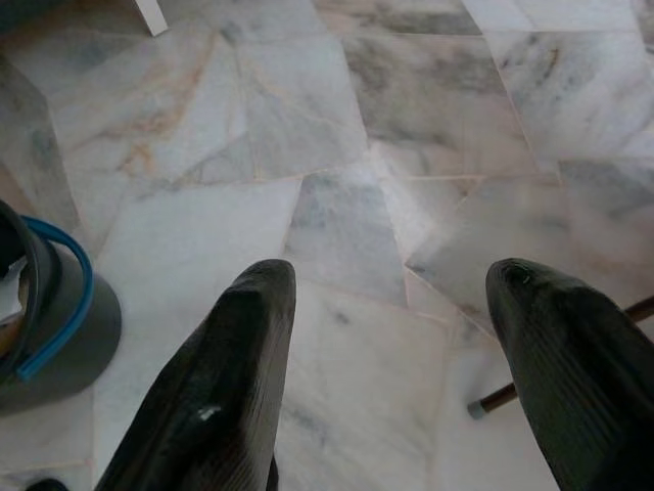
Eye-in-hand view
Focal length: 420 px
### At what distance from the camera does the spot at [92, 216] appear? Give it in mm. Leave out the unit.
748

### For the log: distance between the spot at [434, 387] and the spot at [404, 215]? Give it in mm. Leave out the unit.
311

### What's the distance from my viewpoint to the spot at [386, 444]? Give it in mm. Leave out the unit.
670

### how far the spot at [11, 123] from the spot at [386, 444]
Give it in mm. Leave out the unit.
932

### what depth is the spot at [475, 198] at
Give it in mm. Leave out the unit.
809

### What's the additional depth of the spot at [11, 123] compared with the spot at [434, 387]? Give it in mm. Leave out the unit.
114

